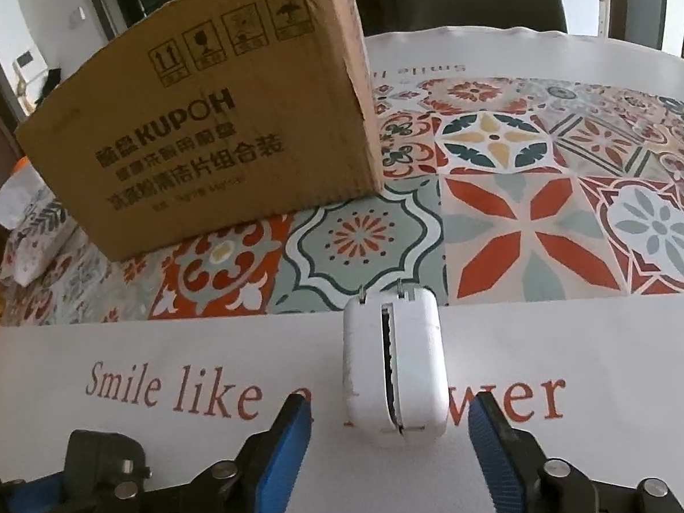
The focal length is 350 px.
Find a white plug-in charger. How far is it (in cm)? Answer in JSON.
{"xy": [397, 392], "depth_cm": 9.4}
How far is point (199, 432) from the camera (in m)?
0.141
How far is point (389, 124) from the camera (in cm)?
26.4
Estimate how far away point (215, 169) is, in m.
0.175
